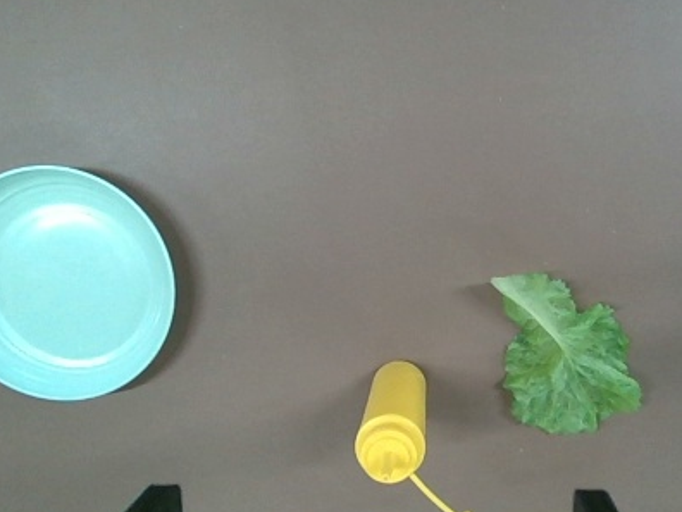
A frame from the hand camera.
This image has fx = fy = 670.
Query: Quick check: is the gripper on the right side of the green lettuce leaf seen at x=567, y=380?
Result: no
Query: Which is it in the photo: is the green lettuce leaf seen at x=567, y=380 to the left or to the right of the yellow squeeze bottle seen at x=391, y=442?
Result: right
